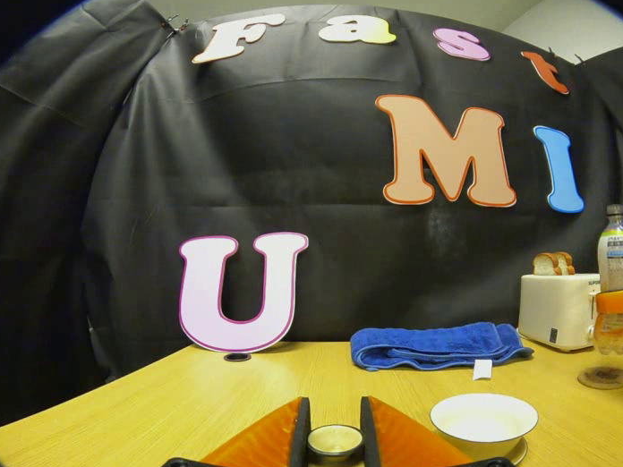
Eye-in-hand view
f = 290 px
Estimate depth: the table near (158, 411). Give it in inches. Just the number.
8.9

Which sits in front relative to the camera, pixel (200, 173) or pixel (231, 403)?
pixel (231, 403)

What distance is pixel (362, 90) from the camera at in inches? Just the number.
25.2

